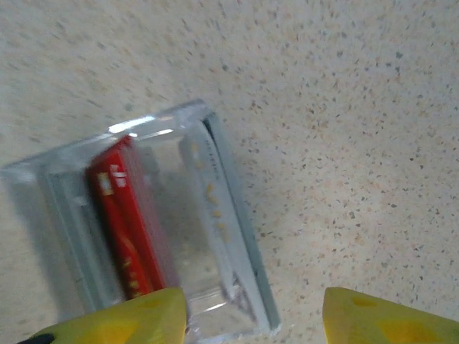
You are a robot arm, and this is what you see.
**Passing an item from the spot of the pale credit card at pixel column 213, row 200 to the spot of the red credit card at pixel column 124, row 225, which image direction does it move: left or right?**
left

**If a box is put right beside the pale credit card at pixel column 213, row 200 on its left-hand side in the picture, is it horizontally closer to the red credit card at pixel column 124, row 225 than the pale credit card at pixel column 213, row 200 is?**
yes

